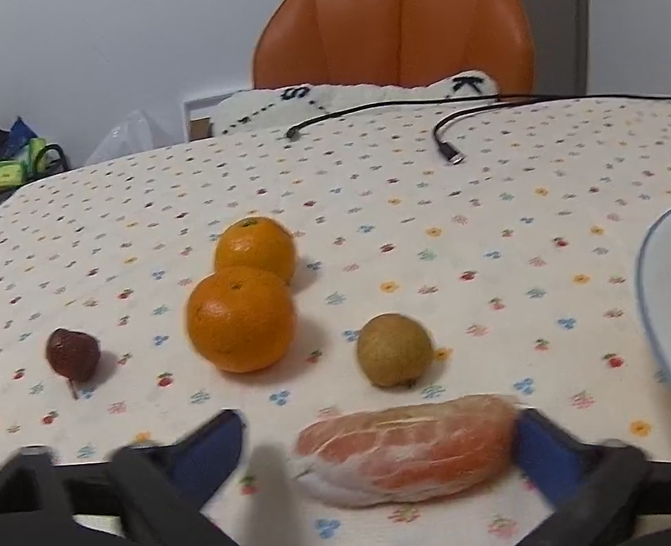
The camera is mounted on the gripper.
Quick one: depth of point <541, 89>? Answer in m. 1.61 m, roughly.
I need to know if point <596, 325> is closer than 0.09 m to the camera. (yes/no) no
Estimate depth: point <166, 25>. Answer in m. Looks like 1.50 m.
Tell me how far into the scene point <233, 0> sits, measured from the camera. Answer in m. Point <233, 0> sits about 1.46 m away.
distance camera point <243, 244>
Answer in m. The camera is 0.23 m from point <243, 244>.
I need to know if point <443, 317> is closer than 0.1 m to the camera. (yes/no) no
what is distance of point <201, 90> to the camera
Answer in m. I'd say 1.63 m.
